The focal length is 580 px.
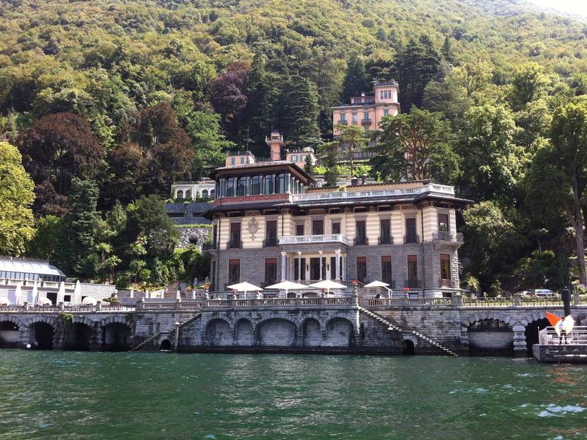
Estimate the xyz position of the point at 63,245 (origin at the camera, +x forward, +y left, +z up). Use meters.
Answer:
(60.29, 23.82, -2.60)

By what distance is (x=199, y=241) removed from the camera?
214 feet

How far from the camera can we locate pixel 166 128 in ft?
258

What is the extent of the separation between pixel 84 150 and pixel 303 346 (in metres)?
44.2

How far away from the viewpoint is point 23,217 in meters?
60.3

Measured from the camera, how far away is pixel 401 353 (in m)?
36.8

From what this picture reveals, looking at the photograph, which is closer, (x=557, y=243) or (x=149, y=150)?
(x=557, y=243)

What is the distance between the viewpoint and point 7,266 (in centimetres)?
5464

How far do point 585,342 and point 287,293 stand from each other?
2204 cm

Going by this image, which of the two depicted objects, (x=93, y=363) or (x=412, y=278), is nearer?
(x=93, y=363)

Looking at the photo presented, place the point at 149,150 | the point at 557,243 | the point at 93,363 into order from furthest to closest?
the point at 149,150 > the point at 557,243 > the point at 93,363

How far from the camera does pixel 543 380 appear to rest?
23966 mm

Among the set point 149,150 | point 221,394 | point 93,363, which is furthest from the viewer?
point 149,150

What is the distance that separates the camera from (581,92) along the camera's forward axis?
7431 centimetres

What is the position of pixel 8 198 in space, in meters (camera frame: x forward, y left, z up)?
(60.58, 29.66, 2.26)

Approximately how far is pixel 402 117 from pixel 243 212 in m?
21.3

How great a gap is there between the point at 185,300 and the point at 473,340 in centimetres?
2012

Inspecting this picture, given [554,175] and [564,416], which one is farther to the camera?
[554,175]

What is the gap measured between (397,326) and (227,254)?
17.7 m

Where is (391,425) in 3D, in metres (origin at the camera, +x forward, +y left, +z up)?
(16.45, -2.77, -5.83)

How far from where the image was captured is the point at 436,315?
3736 centimetres

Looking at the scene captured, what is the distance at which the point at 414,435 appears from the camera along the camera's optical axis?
1530 cm

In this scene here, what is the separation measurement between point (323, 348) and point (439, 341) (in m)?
7.53
